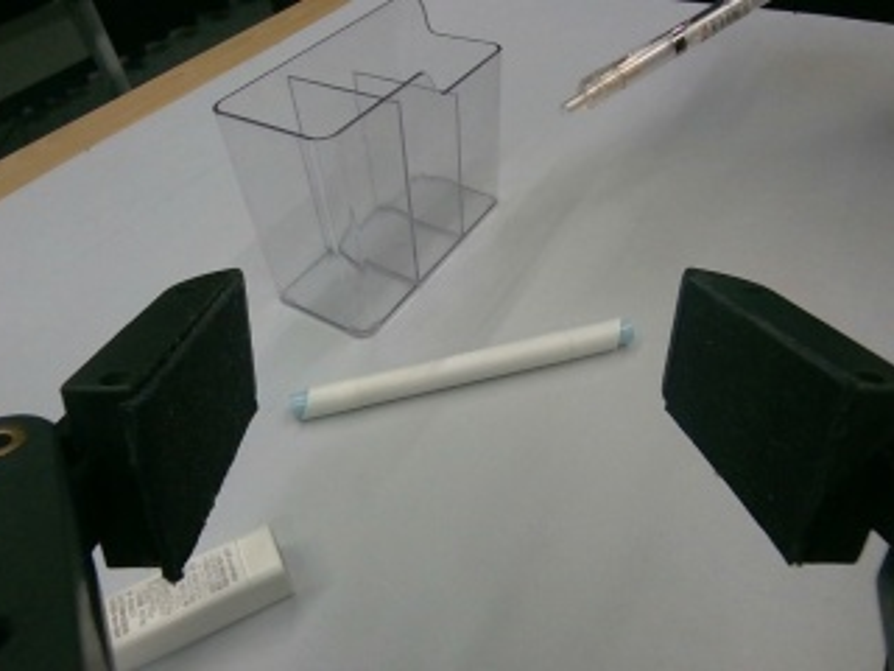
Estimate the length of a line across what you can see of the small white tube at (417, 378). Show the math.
Real size: about 14.6 cm
Edges: (292, 407), (632, 330)
Size in the image = sqrt((632 - 292)^2 + (407 - 330)^2) = 349 px
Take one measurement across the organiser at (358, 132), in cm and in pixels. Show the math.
Real size: about 13.2 cm
Edges: (261, 237), (499, 96)
Size in the image = sqrt((499 - 261)^2 + (237 - 96)^2) = 277 px
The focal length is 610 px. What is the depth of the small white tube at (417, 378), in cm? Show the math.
Depth = focal length * real size / size in the image = 610 * 14.6 / 349 = 25.5 cm
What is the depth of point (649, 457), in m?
0.227
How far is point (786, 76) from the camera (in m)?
0.413
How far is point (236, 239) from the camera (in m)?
0.345
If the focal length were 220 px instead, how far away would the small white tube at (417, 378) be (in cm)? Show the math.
Depth = focal length * real size / size in the image = 220 * 14.6 / 349 = 9.2 cm
